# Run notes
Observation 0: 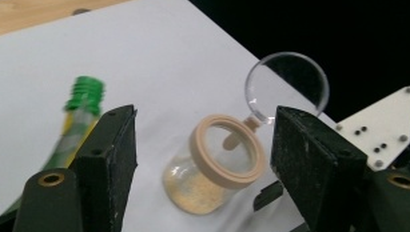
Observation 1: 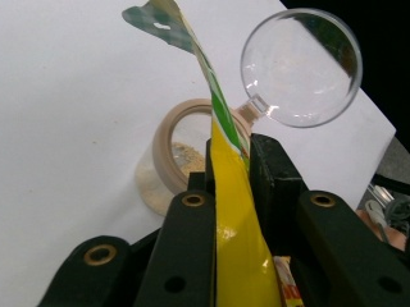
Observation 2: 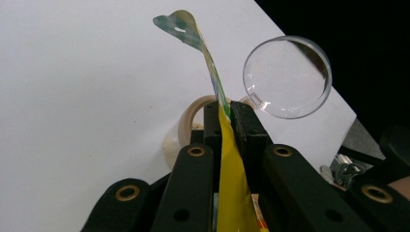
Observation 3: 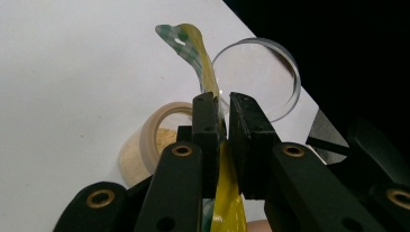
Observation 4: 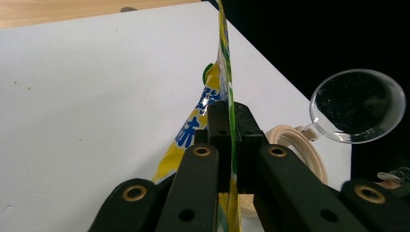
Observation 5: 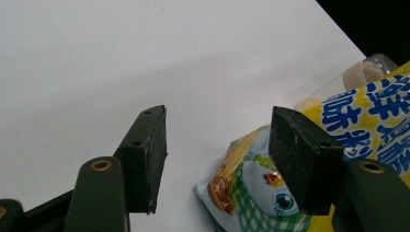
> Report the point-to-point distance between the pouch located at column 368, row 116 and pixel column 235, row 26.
Estimated: 270 mm.
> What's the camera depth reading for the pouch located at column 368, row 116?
About 134 mm.
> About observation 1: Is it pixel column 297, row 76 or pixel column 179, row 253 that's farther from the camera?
Pixel column 297, row 76.
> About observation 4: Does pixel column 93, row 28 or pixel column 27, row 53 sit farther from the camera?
Probably pixel column 93, row 28.
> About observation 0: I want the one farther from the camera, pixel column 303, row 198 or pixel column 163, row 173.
Pixel column 163, row 173.
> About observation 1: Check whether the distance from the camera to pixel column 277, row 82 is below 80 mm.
nope
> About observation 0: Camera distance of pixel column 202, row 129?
Roughly 289 mm from the viewpoint.
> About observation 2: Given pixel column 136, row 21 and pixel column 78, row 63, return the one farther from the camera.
Farther: pixel column 136, row 21
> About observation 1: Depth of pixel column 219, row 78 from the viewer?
Pixel column 219, row 78 sits about 347 mm away.
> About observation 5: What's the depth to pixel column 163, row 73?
Depth: 252 mm.
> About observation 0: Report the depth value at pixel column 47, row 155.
It's 291 mm away.
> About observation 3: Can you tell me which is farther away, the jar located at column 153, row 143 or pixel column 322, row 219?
The jar located at column 153, row 143 is farther.
